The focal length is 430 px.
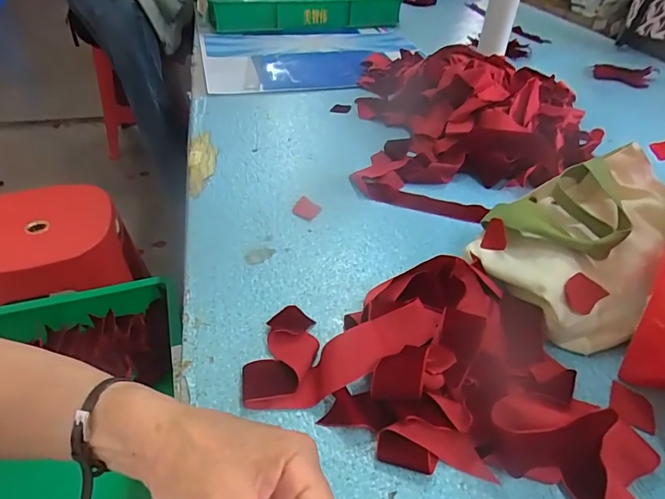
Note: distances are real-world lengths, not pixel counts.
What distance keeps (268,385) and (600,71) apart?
1.08 m

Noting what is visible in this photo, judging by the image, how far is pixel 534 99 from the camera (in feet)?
2.20

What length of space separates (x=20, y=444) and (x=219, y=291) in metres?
0.21

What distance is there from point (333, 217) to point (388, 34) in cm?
85.2

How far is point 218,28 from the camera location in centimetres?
116.3

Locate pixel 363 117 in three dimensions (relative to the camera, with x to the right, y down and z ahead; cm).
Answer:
(5.7, -24.4, 79.9)

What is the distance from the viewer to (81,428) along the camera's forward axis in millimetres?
242

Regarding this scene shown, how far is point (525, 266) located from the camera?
42.9cm

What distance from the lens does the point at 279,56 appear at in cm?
101.9

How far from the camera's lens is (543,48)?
116.9cm

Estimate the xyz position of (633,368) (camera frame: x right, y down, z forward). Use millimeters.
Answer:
(259, 102, 367)

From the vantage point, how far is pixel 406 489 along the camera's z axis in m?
0.31

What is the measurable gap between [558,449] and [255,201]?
17.06 inches

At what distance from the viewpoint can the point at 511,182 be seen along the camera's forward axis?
617 mm

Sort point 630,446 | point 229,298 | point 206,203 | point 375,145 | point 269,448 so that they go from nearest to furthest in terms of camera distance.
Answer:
point 269,448 < point 630,446 < point 229,298 < point 206,203 < point 375,145

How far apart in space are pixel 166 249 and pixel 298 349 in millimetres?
1394

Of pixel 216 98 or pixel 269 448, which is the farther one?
pixel 216 98

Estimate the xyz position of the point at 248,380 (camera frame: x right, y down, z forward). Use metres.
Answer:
(-0.071, 0.111, 0.369)

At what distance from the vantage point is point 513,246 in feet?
1.52

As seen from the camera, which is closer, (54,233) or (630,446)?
(630,446)

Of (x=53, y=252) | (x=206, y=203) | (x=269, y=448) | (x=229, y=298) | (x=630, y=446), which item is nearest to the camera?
(x=269, y=448)

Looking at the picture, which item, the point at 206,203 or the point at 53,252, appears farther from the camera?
the point at 53,252

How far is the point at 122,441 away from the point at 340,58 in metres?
0.99
